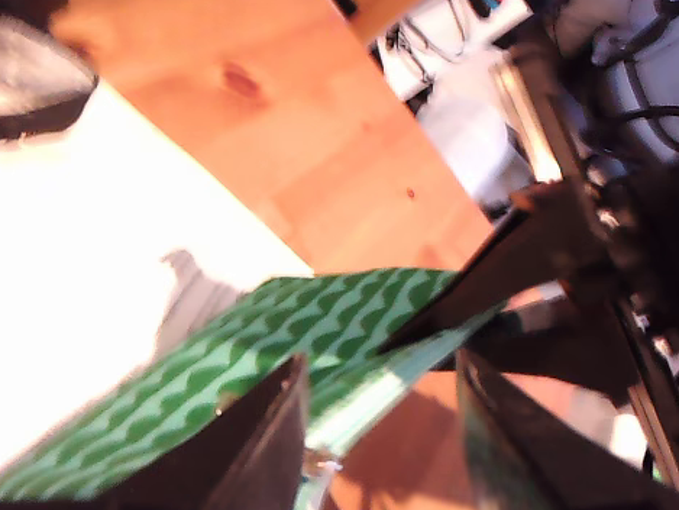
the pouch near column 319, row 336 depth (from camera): 268 millimeters
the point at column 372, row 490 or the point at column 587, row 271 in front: the point at column 587, row 271
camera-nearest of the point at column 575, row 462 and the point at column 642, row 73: the point at column 575, row 462
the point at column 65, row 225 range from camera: 300 millimeters
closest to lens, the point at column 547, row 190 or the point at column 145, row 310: the point at column 547, row 190
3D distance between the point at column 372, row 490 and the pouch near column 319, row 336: 135 millimeters
